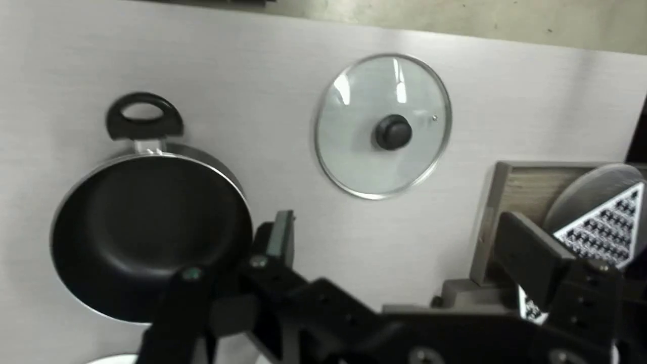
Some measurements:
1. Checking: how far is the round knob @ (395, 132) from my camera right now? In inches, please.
23.3 inches
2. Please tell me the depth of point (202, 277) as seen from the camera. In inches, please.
4.2 inches
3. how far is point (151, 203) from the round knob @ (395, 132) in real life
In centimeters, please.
39.2 centimeters
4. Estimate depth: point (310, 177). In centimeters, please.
61.9 centimeters
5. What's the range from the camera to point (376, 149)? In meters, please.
0.633 meters
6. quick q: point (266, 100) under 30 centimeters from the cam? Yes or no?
no
